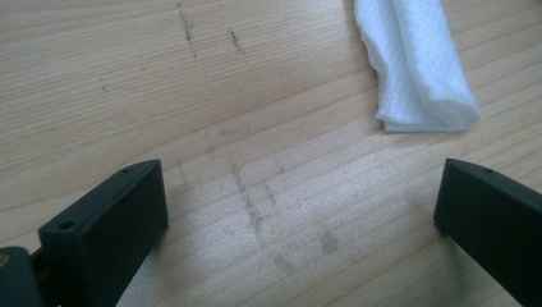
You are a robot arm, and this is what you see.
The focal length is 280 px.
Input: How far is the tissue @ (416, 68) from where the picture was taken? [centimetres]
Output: 11.2
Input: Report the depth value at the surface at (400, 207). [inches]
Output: 4.0
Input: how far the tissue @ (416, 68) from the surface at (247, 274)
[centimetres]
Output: 10.2
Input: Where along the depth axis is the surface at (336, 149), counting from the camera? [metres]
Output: 0.111
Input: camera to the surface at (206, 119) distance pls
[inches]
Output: 4.6
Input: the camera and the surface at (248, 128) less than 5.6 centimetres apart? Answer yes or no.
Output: No.
